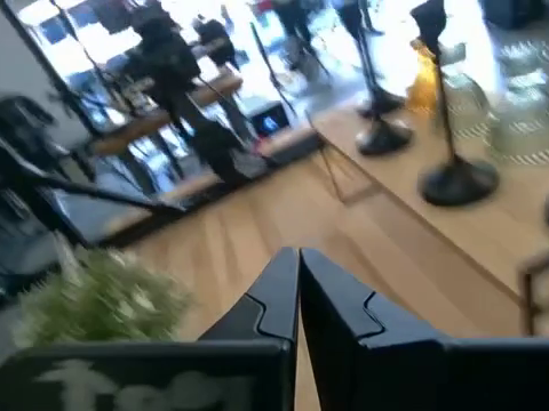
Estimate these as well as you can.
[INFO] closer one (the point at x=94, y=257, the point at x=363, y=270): The point at x=94, y=257.
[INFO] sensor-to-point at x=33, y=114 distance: 207.6 cm.
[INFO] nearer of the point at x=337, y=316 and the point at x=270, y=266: The point at x=337, y=316.
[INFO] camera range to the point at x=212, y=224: 76.8 cm.
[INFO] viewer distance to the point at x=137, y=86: 53.2 cm.
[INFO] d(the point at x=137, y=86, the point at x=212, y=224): 32.4 cm.
